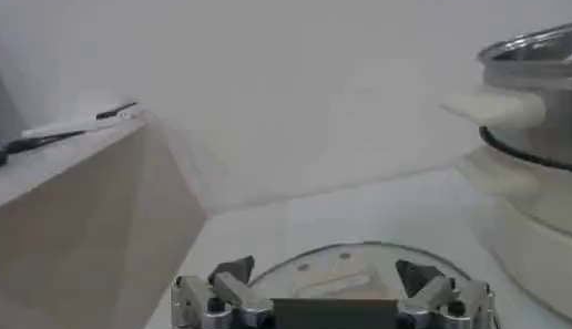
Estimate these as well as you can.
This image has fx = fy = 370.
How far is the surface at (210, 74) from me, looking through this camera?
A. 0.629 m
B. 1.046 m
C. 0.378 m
A
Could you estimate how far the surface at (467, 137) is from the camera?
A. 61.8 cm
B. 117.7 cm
A
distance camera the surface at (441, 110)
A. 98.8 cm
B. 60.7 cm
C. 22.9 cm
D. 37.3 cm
B
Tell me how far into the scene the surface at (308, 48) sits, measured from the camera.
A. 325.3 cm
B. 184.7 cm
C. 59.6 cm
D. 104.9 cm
C
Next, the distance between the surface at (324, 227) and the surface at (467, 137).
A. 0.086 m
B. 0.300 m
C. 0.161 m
B
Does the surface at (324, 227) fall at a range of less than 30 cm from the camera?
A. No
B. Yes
A
